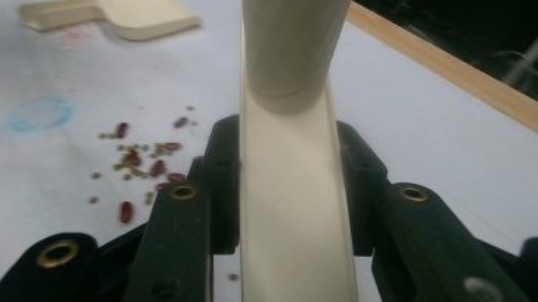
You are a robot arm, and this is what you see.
Prompt: How wide should I open the fingers to get around the handle at (46, 15), in meters?
Response: 0.031m

Prompt: How far off is the cream dustpan at (129, 0) from the handle at (46, 15), in meters?
Response: 0.108m

